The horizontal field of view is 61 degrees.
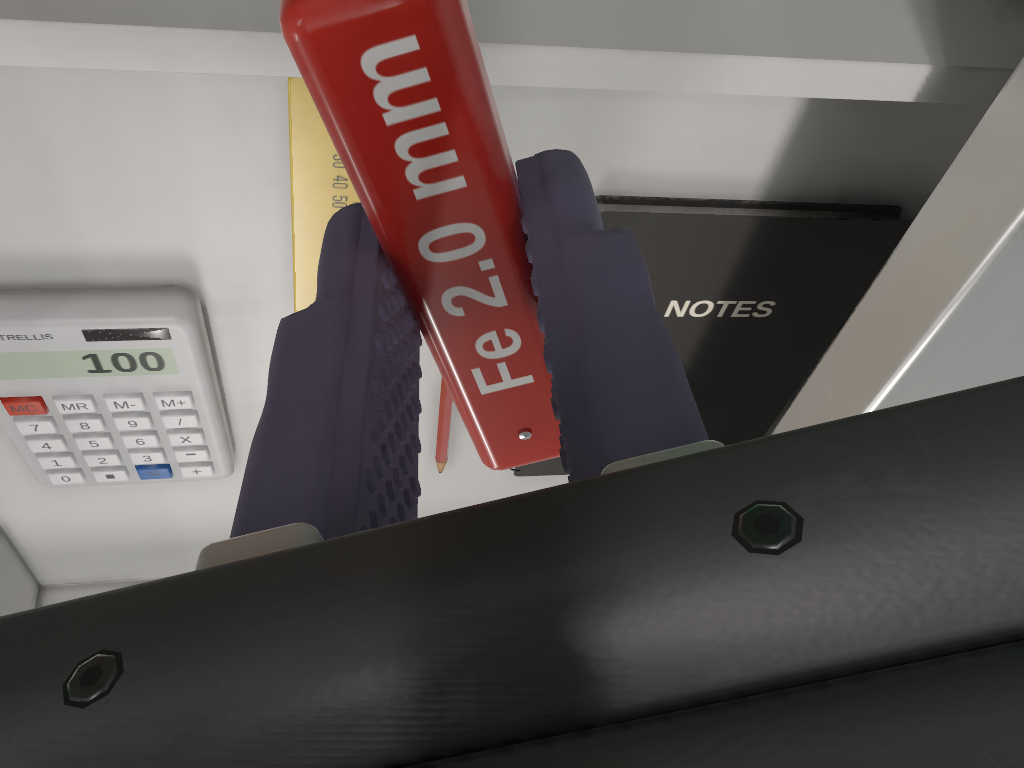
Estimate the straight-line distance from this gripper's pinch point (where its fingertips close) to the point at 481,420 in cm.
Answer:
3.5

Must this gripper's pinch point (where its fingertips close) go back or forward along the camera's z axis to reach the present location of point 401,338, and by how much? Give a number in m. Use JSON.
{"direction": "back", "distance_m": 0.018}

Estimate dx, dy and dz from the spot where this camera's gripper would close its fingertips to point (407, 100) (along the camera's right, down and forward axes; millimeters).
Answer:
(-5, -9, -39)

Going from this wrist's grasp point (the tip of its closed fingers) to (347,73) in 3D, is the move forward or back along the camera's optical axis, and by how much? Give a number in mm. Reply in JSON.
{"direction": "back", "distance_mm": 43}

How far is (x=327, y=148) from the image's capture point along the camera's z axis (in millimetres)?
327

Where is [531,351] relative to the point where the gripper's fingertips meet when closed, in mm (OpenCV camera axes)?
(11, 21, -2)

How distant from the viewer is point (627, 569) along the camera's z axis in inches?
2.38

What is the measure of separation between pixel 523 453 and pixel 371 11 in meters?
0.091

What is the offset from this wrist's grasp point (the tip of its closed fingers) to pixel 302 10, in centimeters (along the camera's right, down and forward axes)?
(-1.6, -1.7, -4.8)

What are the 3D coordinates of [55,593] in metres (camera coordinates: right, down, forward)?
(-0.299, 0.137, 0.574)

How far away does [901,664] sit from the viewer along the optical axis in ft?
0.173

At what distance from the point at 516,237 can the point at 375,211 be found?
21 millimetres

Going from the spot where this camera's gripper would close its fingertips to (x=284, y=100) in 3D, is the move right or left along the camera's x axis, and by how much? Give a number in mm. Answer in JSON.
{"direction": "left", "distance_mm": 73}

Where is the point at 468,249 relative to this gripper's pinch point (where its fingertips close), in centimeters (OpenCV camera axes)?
(0.2, 0.7, -2.0)

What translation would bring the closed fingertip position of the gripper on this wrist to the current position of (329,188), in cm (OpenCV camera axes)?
(-6.3, -5.0, 19.2)

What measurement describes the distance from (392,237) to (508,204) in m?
0.017

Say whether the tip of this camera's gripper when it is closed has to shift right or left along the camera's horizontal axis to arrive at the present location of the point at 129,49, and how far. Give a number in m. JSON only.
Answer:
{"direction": "left", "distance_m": 0.082}

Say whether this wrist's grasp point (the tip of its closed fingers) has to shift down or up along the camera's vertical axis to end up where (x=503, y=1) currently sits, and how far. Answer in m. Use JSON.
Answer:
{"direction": "up", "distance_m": 0.074}

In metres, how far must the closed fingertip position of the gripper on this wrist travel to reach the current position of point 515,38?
0.094

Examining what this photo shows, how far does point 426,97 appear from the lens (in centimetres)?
11.1
